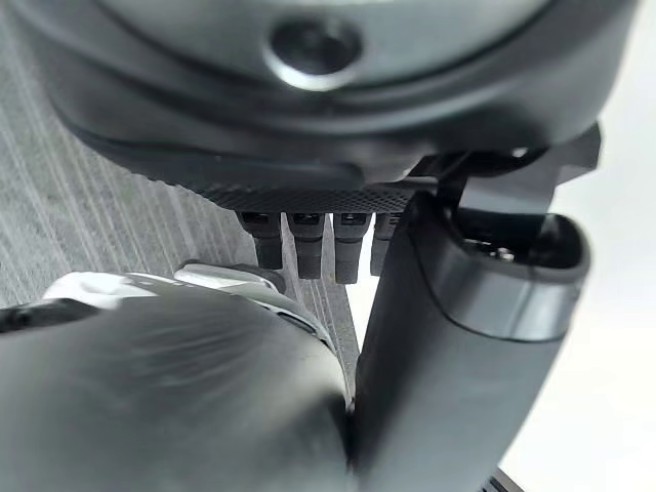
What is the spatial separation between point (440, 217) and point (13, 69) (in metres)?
0.685

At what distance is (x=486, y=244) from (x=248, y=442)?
6.9 centimetres

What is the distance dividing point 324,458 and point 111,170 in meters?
0.560

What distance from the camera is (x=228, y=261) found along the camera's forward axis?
0.549 m

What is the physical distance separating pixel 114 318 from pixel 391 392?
0.068 meters

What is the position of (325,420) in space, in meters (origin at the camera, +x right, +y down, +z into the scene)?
(-0.005, 0.045, 0.087)

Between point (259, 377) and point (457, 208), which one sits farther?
point (259, 377)

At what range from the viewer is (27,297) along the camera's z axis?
47.9 cm

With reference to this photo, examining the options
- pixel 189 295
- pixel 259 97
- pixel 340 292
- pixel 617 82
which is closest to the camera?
pixel 259 97

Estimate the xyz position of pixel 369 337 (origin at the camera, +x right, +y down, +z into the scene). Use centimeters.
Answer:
(0.7, 2.1, 8.3)

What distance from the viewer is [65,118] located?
0.182ft

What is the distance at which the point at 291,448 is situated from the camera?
7.8 centimetres

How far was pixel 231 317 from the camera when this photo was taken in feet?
0.320

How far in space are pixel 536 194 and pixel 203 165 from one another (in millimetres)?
67

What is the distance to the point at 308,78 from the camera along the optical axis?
0.047 meters

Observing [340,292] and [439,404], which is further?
[340,292]

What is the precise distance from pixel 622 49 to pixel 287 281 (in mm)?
615

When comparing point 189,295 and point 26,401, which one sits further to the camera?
point 189,295

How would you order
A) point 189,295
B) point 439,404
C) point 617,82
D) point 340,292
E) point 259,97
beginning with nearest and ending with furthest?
point 259,97
point 439,404
point 189,295
point 617,82
point 340,292

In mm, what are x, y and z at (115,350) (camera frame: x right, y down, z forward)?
(-49, 19, 67)

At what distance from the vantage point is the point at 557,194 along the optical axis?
0.698 ft

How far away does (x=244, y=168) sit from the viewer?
2.41 inches

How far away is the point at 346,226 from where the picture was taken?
12.6 cm
